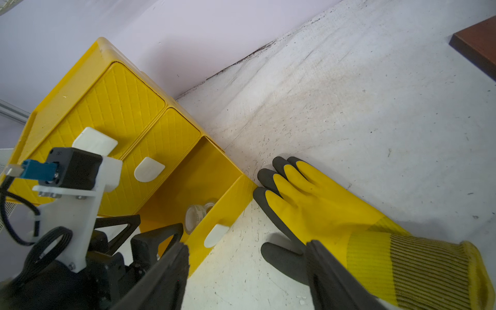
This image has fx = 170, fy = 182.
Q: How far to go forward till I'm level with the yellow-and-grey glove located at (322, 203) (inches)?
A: 4.3 inches.
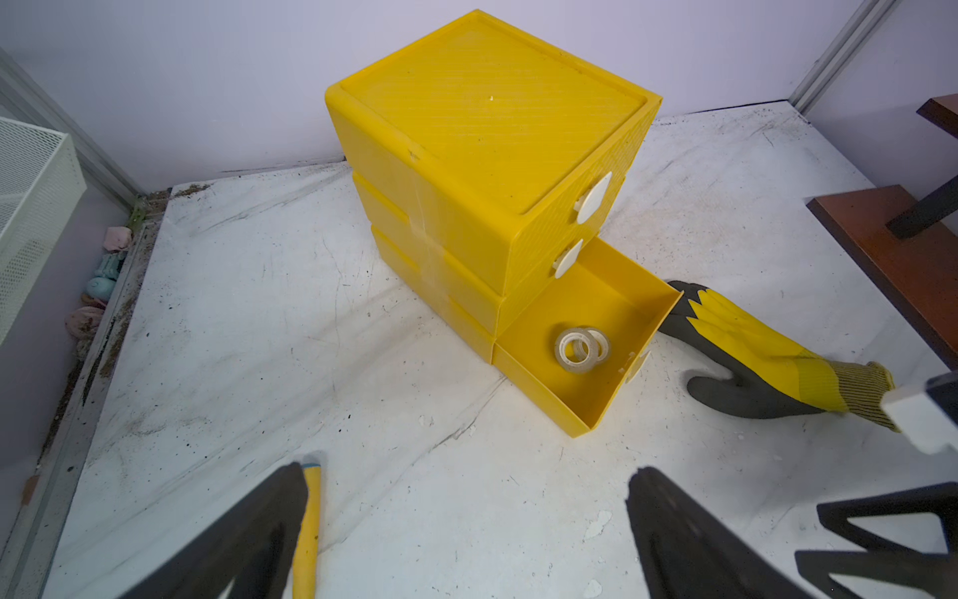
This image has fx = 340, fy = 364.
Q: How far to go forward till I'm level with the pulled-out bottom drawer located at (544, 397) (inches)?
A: 7.7 inches.
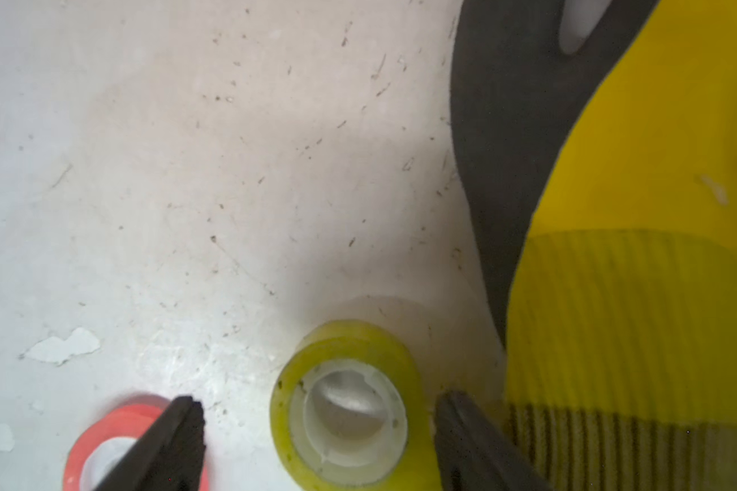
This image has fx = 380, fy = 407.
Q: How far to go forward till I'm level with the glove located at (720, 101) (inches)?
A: 0.7 inches.
